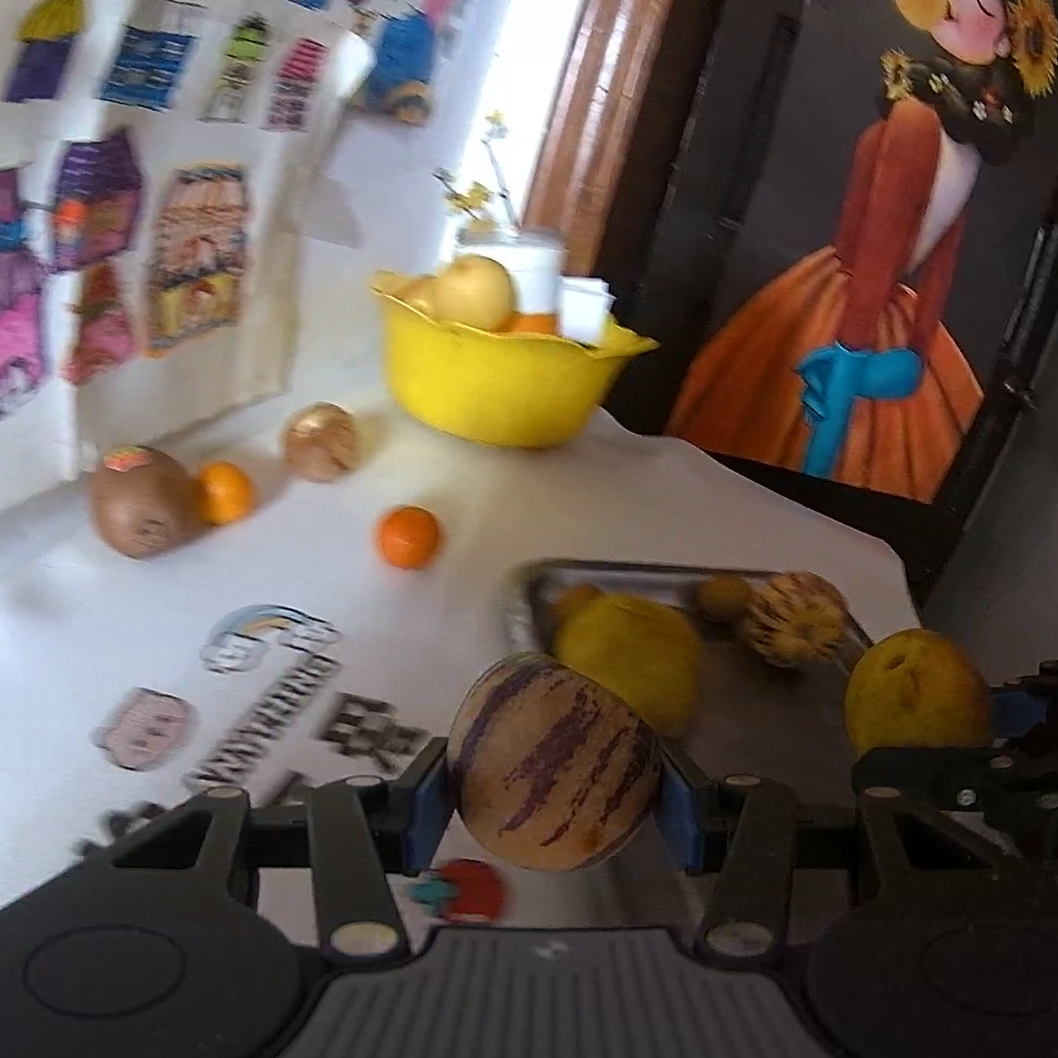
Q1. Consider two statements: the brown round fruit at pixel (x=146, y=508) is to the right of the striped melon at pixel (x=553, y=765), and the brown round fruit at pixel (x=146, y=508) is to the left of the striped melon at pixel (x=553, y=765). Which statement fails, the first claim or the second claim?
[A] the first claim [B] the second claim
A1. A

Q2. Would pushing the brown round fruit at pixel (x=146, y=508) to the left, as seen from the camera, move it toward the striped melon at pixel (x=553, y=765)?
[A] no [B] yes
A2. A

